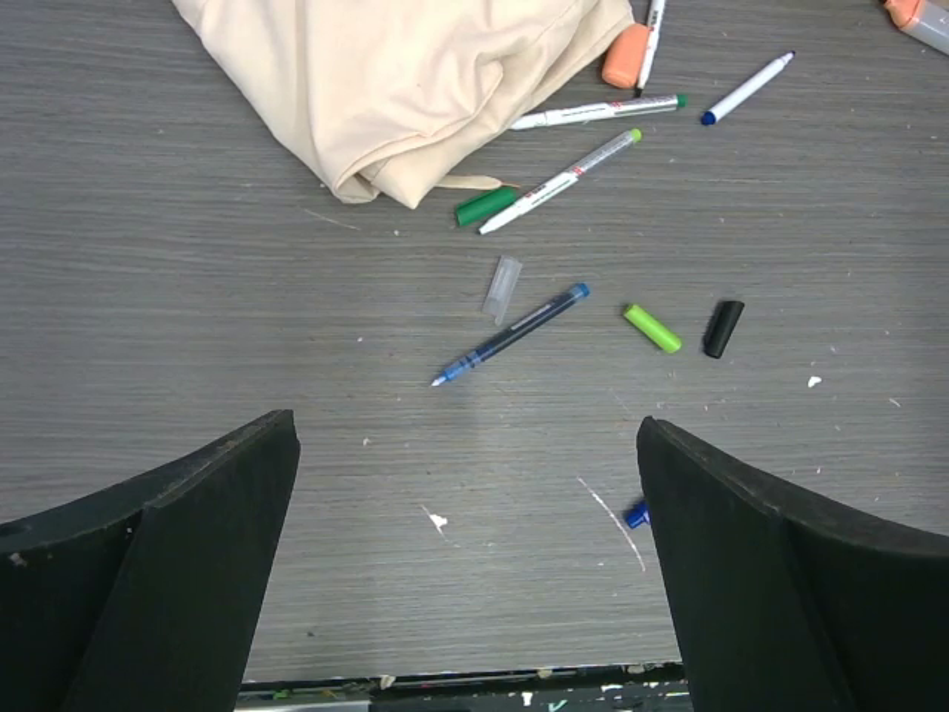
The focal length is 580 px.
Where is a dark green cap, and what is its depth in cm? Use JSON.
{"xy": [485, 205], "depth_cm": 37.4}
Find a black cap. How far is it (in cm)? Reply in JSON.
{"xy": [722, 328], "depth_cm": 39.1}
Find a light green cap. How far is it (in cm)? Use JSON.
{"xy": [651, 328], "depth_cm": 38.2}
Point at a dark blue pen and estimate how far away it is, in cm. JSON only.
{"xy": [512, 334], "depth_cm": 37.6}
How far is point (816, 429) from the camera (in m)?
0.41
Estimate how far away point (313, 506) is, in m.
0.37
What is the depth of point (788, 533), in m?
0.08
